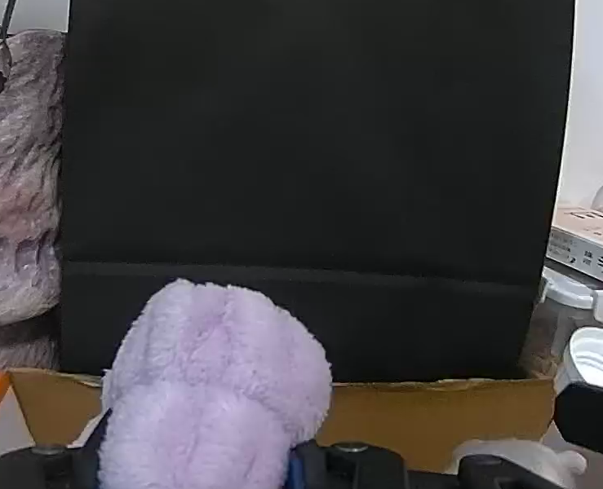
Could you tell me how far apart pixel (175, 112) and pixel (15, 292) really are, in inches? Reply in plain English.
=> Measured in 3D, the distance from pixel (175, 112) to pixel (15, 292) is 4.6 in.
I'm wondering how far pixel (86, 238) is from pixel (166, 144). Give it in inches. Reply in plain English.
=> A straight line from pixel (166, 144) to pixel (86, 238) would be 2.3 in long.
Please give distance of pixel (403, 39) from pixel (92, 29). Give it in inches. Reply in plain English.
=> The distance from pixel (403, 39) to pixel (92, 29) is 5.7 in.
